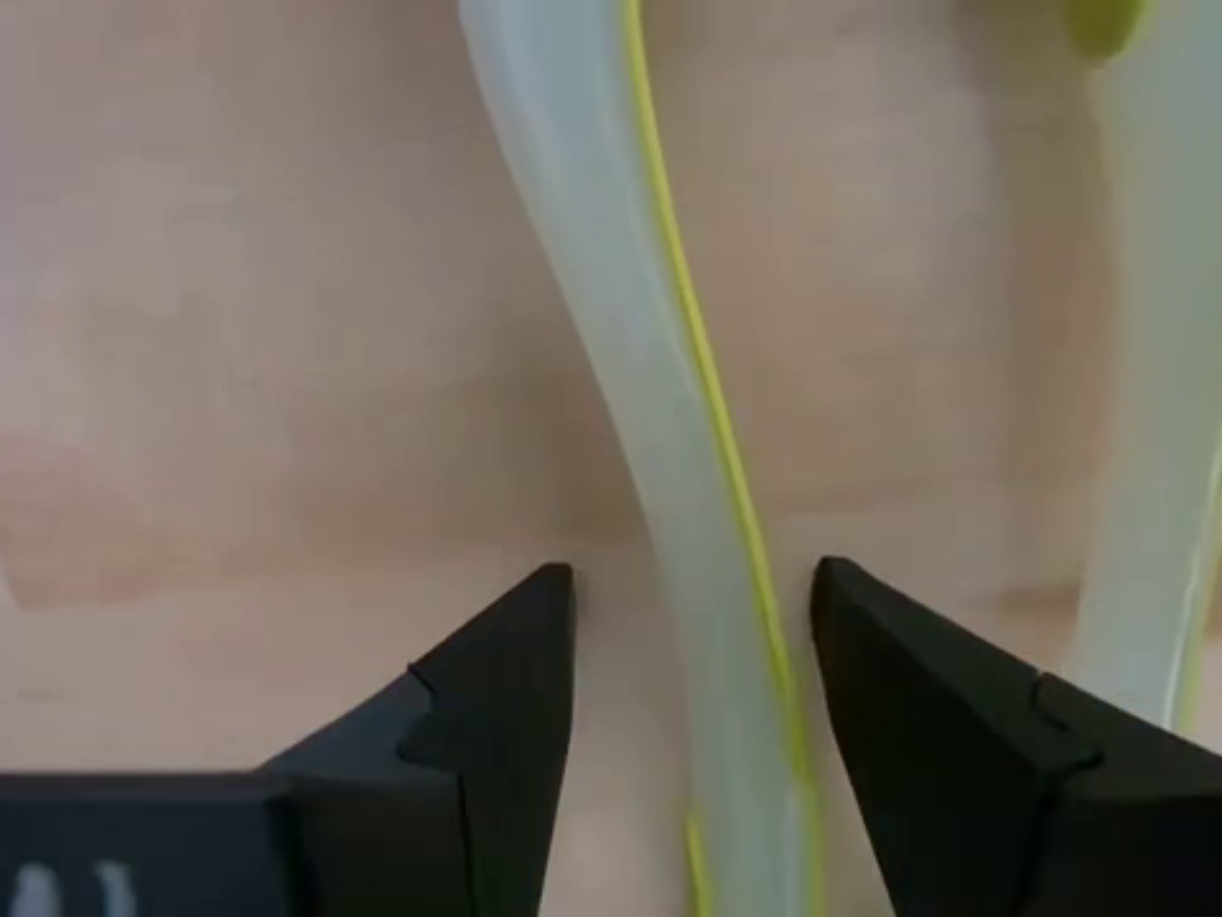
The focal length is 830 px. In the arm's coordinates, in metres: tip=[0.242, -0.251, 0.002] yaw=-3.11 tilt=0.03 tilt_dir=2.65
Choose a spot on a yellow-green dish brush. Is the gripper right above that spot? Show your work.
Yellow-green dish brush: at (668, 434)
Going straight down, the gripper lands at: (709, 606)
Gap right in the picture ≈ -0.005 m
Gap up in the picture ≈ 0.024 m
Picture right, in the arm's axes = (cos(yaw), sin(yaw)) = (cos(-3.11), sin(-3.11)) = (-1.000, -0.032)
Picture up, in the arm's axes = (-sin(yaw), cos(yaw)) = (0.032, -1.000)
Move = gap right × picture right + gap up × picture up = -0.005 × (-1.000, -0.032) + 0.024 × (0.032, -1.000) = (0.006, -0.024) m
New position = tip + move = (0.242, -0.251) + (0.006, -0.024) = (0.248, -0.275) m
Distance to move = √(0.006² + (-0.024)²) = 0.025 m
Lined up (within 0.02 m)? 0.025 ≥ 0.02, so no
